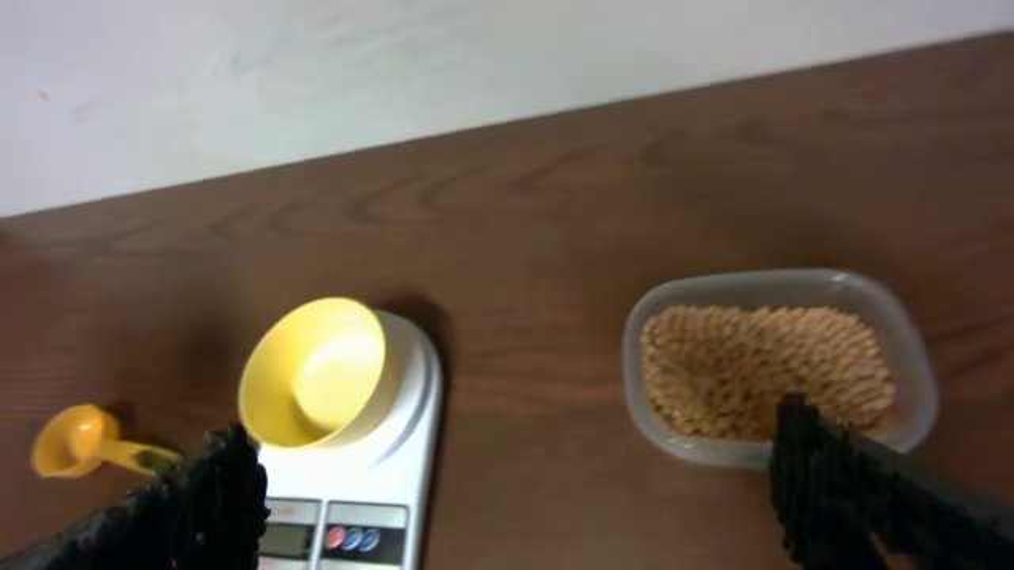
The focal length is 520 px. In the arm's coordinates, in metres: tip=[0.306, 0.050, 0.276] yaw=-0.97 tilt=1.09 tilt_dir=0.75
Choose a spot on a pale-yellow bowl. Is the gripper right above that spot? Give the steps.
Pale-yellow bowl: at (311, 372)
Where the gripper would land: below the image
Error right in the image ≈ -0.235 m
Error up in the image ≈ 0.165 m
Image right, in the arm's axes = (cos(yaw), sin(yaw)) = (cos(-0.97), sin(-0.97)) = (0.565, -0.825)
Image up, in the arm's axes = (-sin(yaw), cos(yaw)) = (0.825, 0.565)
Move = error right × image right + error up × image up = -0.235 × (0.565, -0.825) + 0.165 × (0.825, 0.565) = (0.003, 0.287) m
Goal = tip + move = (0.306, 0.050) + (0.003, 0.287) = (0.309, 0.337) m
Length of the move = √(0.003² + 0.287²) = 0.287 m
Lined up (within 0.02 m)? 0.287 ≥ 0.02, so no
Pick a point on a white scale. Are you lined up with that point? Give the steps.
White scale: at (409, 431)
Where the gripper would land: below the image
Error right in the image ≈ -0.148 m
Error up in the image ≈ 0.113 m
Image right, in the arm's axes = (cos(yaw), sin(yaw)) = (cos(-0.97), sin(-0.97)) = (0.565, -0.825)
Image up, in the arm's axes = (-sin(yaw), cos(yaw)) = (0.825, 0.565)
Move = error right × image right + error up × image up = -0.148 × (0.565, -0.825) + 0.113 × (0.825, 0.565) = (0.010, 0.186) m
Goal = tip + move = (0.306, 0.050) + (0.010, 0.186) = (0.316, 0.236) m
Length of the move = √(0.010² + 0.186²) = 0.186 m
Lined up (within 0.02 m)? 0.186 ≥ 0.02, so no
